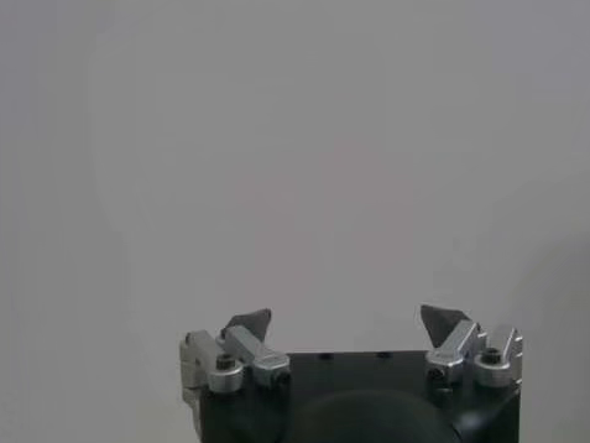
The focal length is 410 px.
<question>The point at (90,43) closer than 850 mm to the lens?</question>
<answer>yes</answer>
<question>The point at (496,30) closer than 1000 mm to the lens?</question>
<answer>yes</answer>
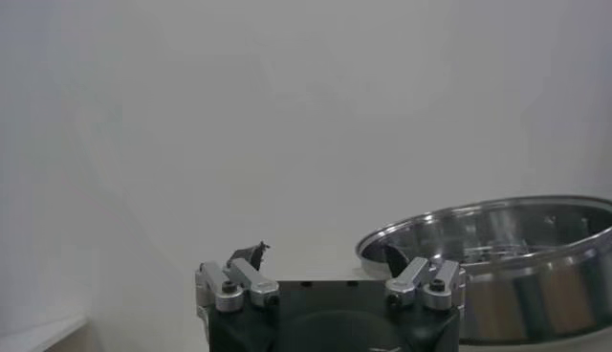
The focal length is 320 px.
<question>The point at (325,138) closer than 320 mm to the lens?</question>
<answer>no</answer>
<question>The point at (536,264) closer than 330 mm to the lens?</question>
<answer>yes</answer>
